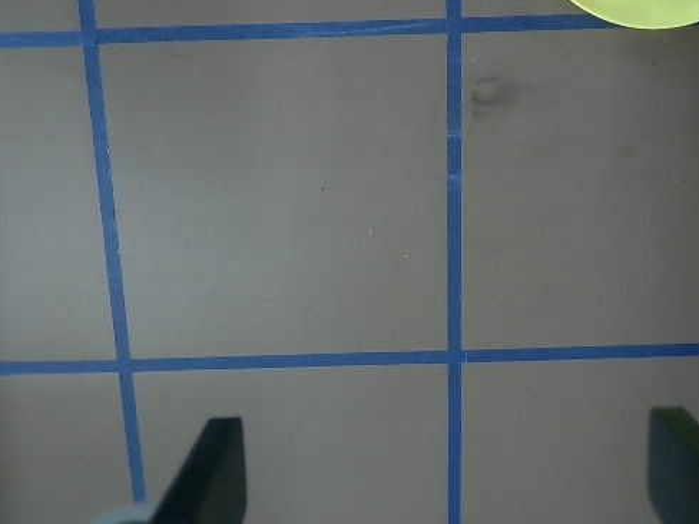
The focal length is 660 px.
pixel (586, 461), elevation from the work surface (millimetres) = 0
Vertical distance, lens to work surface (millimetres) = 453
